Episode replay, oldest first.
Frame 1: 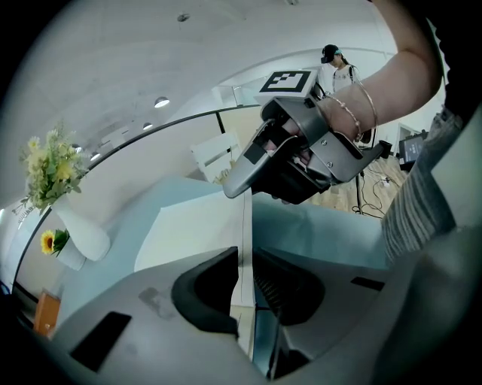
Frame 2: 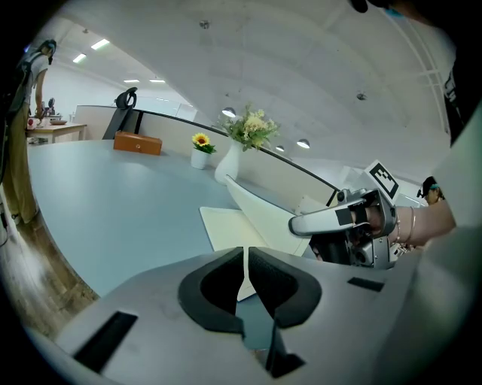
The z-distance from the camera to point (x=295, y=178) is 83.2 cm.
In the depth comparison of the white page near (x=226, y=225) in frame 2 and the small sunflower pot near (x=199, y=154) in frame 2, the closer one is the white page.
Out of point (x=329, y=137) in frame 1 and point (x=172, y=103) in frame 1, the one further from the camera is point (x=172, y=103) in frame 1.
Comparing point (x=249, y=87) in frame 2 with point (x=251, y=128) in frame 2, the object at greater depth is point (x=249, y=87) in frame 2.
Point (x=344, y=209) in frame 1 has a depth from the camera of 111.0 cm.
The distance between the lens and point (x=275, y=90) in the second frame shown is 302.2 cm.
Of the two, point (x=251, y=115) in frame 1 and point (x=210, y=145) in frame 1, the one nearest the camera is point (x=210, y=145) in frame 1.
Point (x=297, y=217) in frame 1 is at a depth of 16.8 cm.
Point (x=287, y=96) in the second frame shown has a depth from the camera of 301.3 cm.
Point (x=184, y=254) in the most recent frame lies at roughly 14.3 cm from the camera.
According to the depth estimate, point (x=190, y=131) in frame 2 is 70.9 cm from the camera.
